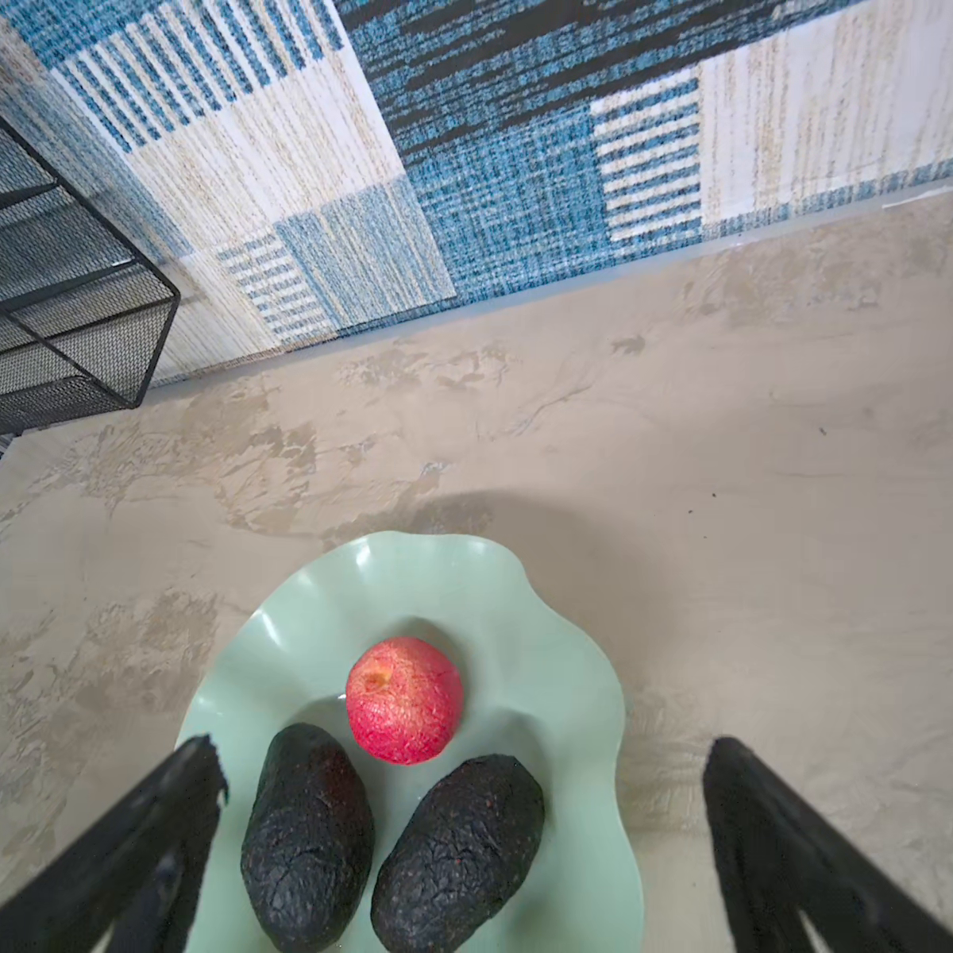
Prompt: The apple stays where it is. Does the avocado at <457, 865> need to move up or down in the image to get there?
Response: Up.

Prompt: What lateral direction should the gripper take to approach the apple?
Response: Left.

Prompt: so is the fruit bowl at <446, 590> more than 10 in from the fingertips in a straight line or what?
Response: No.

